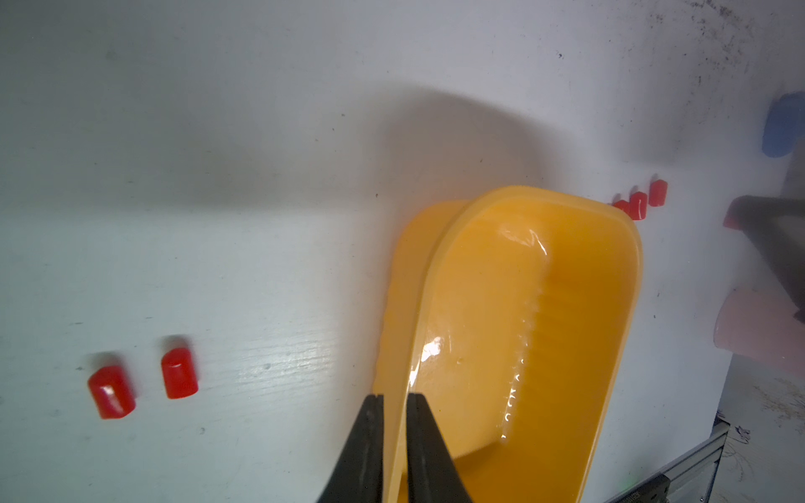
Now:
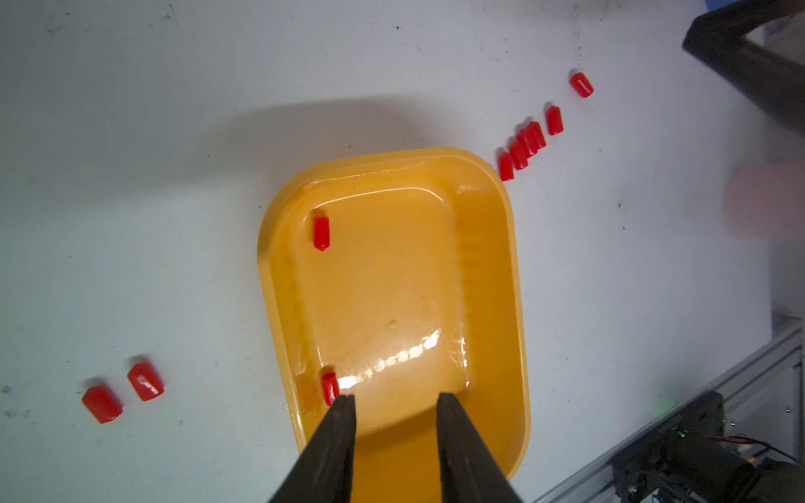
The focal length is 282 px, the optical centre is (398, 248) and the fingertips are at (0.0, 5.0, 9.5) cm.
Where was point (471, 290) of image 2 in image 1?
[539, 345]
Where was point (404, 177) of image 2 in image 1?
[524, 214]
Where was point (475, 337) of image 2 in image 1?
[528, 393]
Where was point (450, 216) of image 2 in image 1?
[544, 265]
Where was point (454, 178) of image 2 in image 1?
[580, 233]
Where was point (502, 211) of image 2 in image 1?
[631, 282]
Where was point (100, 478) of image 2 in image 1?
[73, 489]
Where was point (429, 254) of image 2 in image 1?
[512, 297]
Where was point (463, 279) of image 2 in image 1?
[534, 332]
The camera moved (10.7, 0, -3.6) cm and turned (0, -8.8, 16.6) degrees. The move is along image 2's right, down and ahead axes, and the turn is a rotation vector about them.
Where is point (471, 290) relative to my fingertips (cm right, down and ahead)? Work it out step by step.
In image 1: (539, 345)
Lens distortion: small
Corrected for the turn = (539, 345) rotated by (0, 8.8, -16.6) degrees = (623, 300)
Shift in x = 623 − 471 = 152 px
Pixels from centre = 623 − 398 = 225 px
Depth = (focal length × move right − pixels from centre × move ahead) / shift = (282 × 10.7 − 225 × (-3.6)) / 152 = (3017.4 − (-810)) / 152 = 3827.4 / 152 = 25.2 cm
Right of the camera ≈ 6.5 cm
Down from the camera ≈ 3.5 cm
Offset = (right, down, depth) − fingertips = (6.5, 3.5, 25.2) − (0.0, 5.0, 9.5) = (6.5, -1.5, 15.7) cm
Between the fingers? no
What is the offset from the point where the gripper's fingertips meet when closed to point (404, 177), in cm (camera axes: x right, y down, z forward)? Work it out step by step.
In image 1: (524, 214)
Lens distortion: small
Corrected for the turn = (524, 214) rotated by (0, 8.8, -16.6) degrees = (563, 167)
Shift in x = 563 − 404 = 159 px
Pixels from centre = 563 − 398 = 165 px
Depth = (focal length × move right − pixels from centre × move ahead) / shift = (282 × 10.7 − 165 × (-3.6)) / 159 = (3017.4 − (-594)) / 159 = 3611.4 / 159 = 22.7 cm
Right of the camera ≈ 0.5 cm
Down from the camera ≈ -5.3 cm
Offset = (right, down, depth) − fingertips = (0.5, -5.3, 22.7) − (0.0, 5.0, 9.5) = (0.5, -10.3, 13.2) cm
Between the fingers? no
